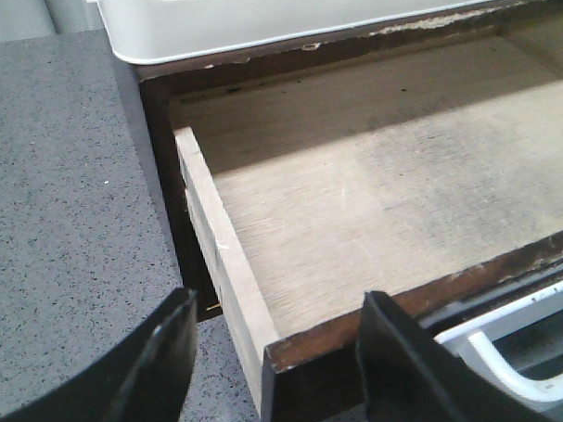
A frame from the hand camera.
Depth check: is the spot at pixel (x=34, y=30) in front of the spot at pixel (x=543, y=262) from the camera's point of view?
no
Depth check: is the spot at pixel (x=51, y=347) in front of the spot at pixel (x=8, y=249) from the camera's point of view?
yes
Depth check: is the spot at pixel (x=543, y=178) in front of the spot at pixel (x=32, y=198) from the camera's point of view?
yes
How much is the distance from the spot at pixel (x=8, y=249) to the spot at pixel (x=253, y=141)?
The estimated distance from the spot at pixel (x=253, y=141) to the spot at pixel (x=8, y=249) is 9.8 in.
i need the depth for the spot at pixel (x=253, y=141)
Judging by eye, the spot at pixel (x=253, y=141) is 11.4 in from the camera.
